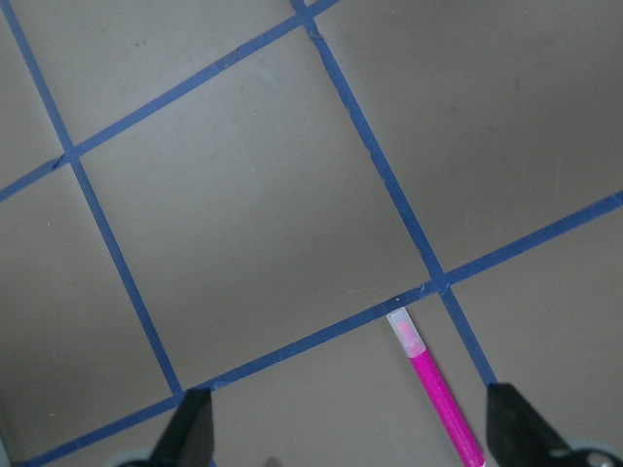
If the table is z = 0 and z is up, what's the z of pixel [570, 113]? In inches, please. Its height is 0.0 inches.
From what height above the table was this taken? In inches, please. It's 14.1 inches up.
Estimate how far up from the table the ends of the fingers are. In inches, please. I'd estimate 7.9 inches.
